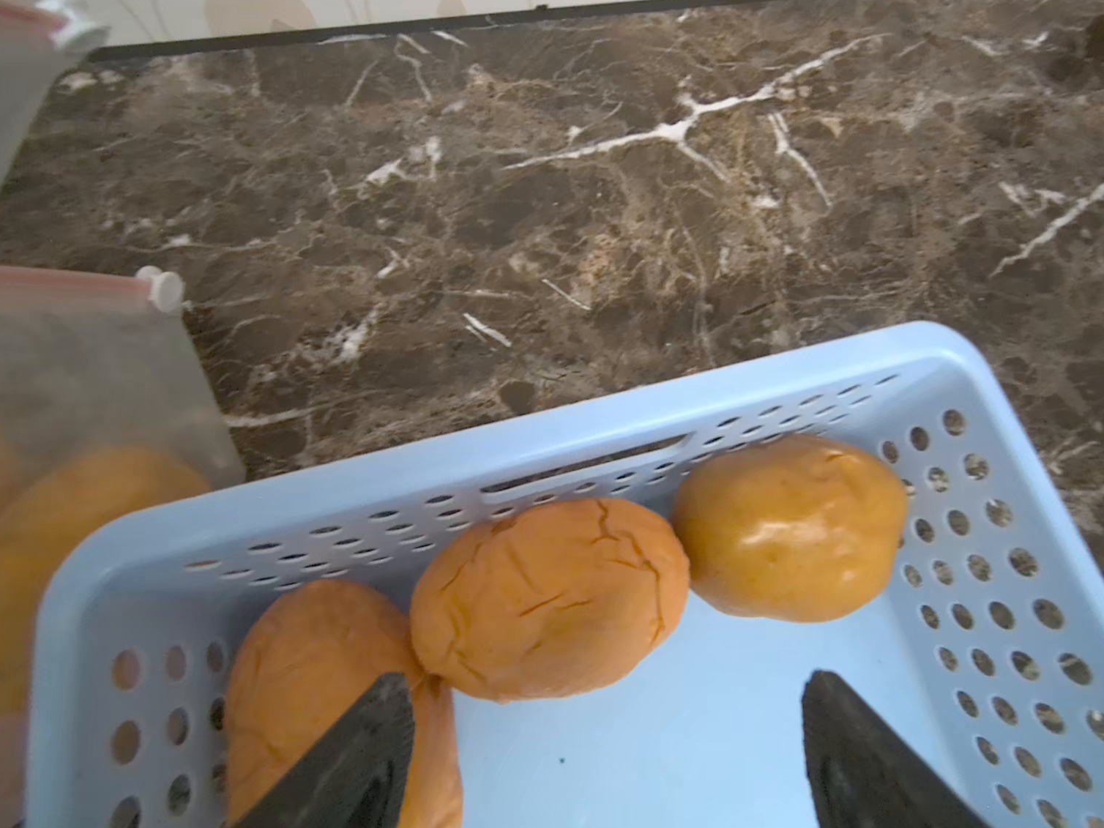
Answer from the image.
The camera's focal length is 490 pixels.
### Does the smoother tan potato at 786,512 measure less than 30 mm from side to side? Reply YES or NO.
NO

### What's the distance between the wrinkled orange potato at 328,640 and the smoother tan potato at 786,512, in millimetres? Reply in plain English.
Straight-line distance, the wrinkled orange potato at 328,640 to the smoother tan potato at 786,512: 141 mm.

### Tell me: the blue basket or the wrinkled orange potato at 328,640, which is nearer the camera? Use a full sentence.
Of the wrinkled orange potato at 328,640 and the blue basket, the one nearer the lens is the wrinkled orange potato.

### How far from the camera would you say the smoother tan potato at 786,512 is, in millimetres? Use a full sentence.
The range from the camera to the smoother tan potato at 786,512 is 157 mm.

